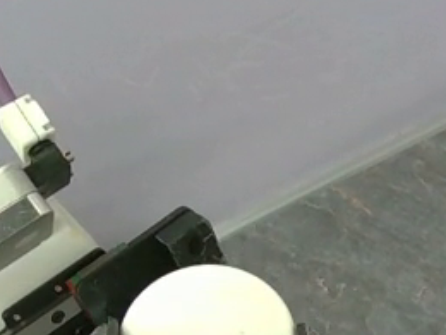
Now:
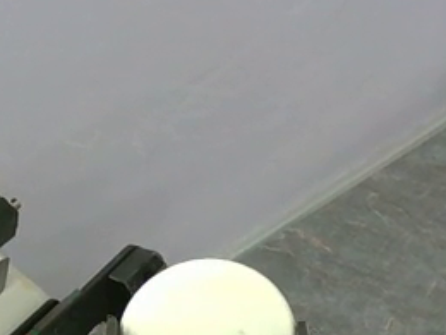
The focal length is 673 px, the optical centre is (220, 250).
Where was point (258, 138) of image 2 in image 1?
[311, 94]
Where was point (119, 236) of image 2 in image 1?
[164, 177]
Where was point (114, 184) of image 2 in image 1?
[165, 126]
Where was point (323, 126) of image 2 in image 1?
[377, 88]
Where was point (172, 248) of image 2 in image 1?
[214, 194]
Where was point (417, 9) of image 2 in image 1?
out of view
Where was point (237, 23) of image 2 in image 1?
out of view
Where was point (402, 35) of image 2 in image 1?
out of view
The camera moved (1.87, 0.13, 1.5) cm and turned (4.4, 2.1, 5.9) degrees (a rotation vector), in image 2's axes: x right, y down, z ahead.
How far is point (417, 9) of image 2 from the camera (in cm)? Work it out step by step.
In image 1: out of view, so can't triangulate
Estimated depth ~ 85.6 cm
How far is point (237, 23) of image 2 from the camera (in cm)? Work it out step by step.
In image 1: out of view, so can't triangulate
Estimated depth ~ 74.3 cm
